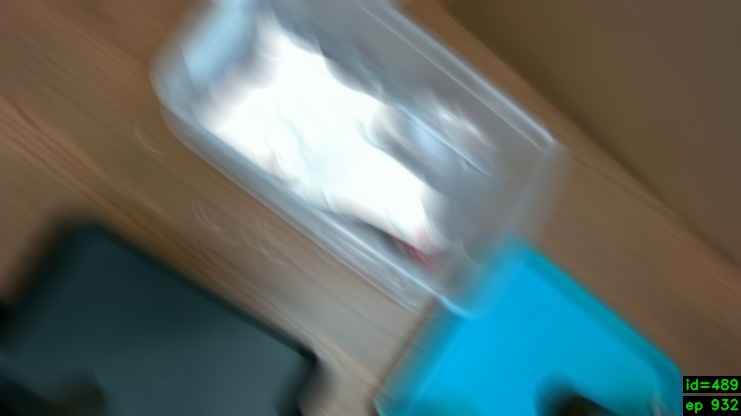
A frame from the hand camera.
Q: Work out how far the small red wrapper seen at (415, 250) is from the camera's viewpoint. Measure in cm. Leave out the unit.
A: 44.1
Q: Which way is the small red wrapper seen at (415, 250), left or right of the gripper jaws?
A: right
